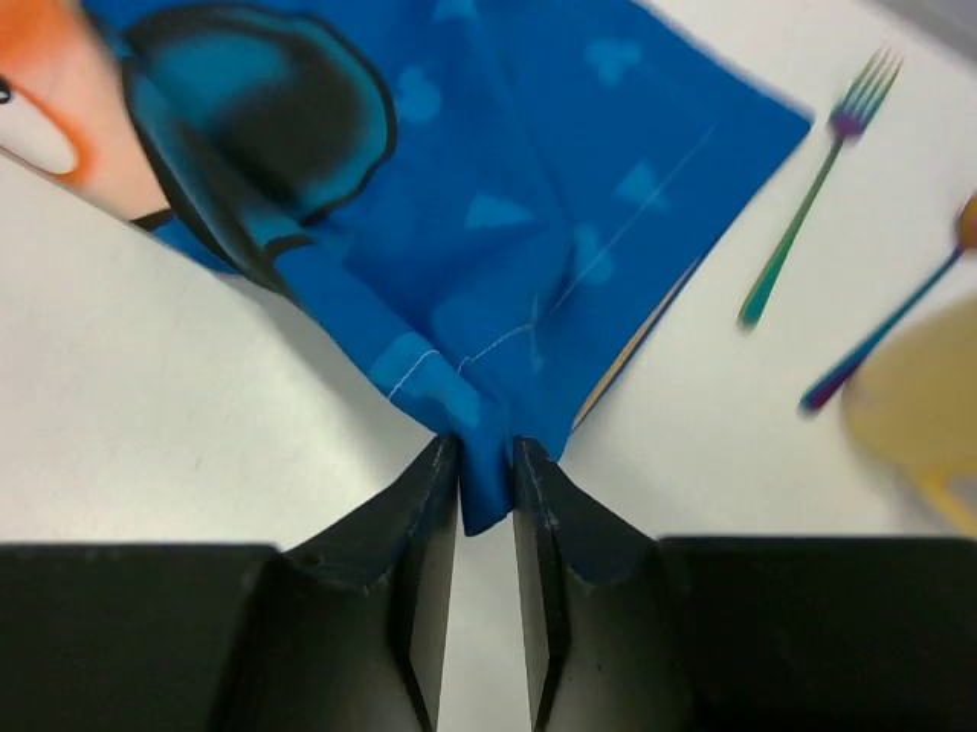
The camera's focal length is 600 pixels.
**If this picture were projected onto a translucent screen, which side would the fork seen at (857, 110) be on for someone watching from behind it: left or right?**
left

**If you cropped rows off the top of the photo one at a time, which of the fork seen at (857, 110) or the spoon seen at (815, 397) would disappear first?**
the fork

**If the wrist camera were remounted upside down, on which side of the fork seen at (857, 110) would the gripper show up in its photos, left or right?**
right

**Suppose the wrist-camera picture is spun 180 degrees. Of the fork seen at (857, 110) or the spoon seen at (815, 397), which ends up closer to the image's top?**
the spoon

**Is a right pan the correct fix for the spoon seen at (815, 397) being off-centre?**
yes

